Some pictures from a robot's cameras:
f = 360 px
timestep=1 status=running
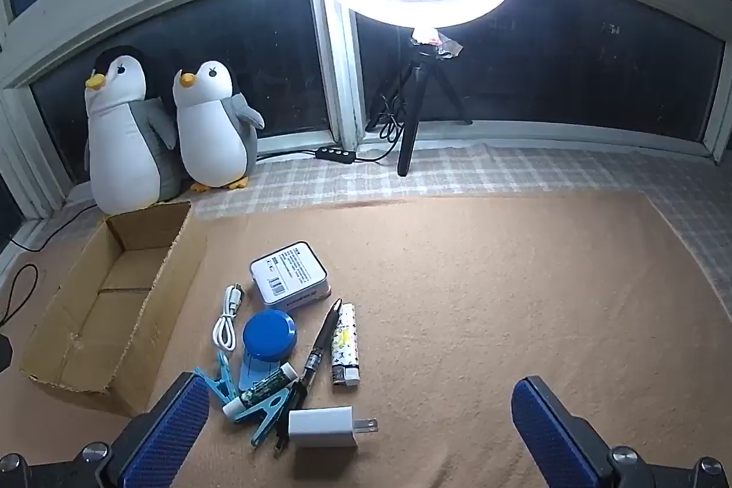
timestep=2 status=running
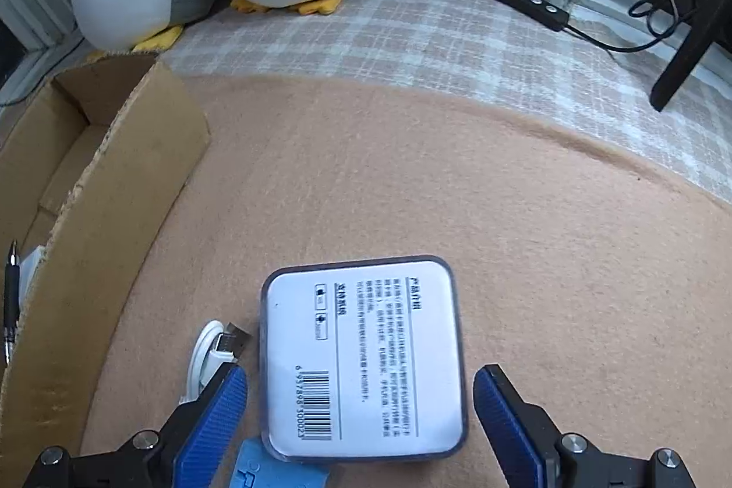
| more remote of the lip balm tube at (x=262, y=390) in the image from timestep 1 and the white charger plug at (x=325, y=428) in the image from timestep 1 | the lip balm tube |
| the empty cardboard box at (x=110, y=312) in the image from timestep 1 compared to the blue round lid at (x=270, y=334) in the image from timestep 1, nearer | the blue round lid |
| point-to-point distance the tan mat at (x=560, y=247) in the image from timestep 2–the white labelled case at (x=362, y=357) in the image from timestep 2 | 3.9 inches |
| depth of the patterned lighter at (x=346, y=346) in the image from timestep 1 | 12.3 inches |
